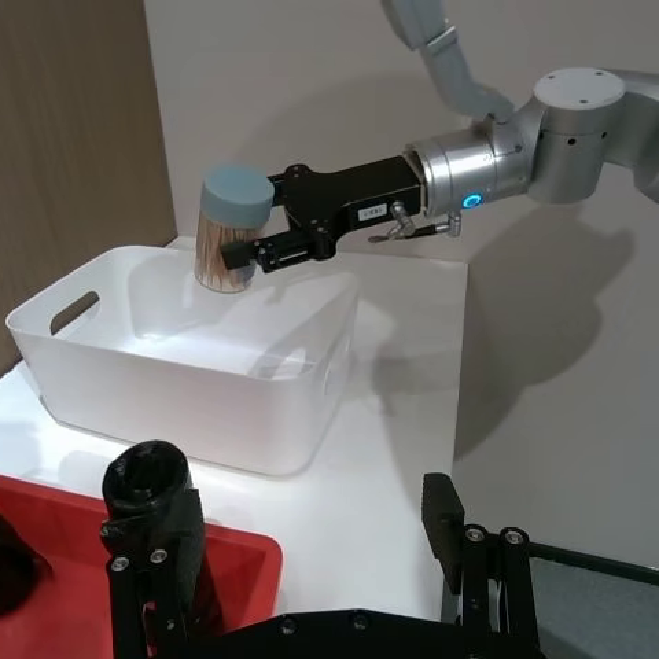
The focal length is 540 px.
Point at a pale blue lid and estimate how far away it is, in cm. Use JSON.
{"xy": [238, 192], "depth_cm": 36.9}
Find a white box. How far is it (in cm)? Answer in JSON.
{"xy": [235, 378], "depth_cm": 41.0}
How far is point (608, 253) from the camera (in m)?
0.77
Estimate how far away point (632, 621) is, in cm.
105.6
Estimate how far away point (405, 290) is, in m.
0.77
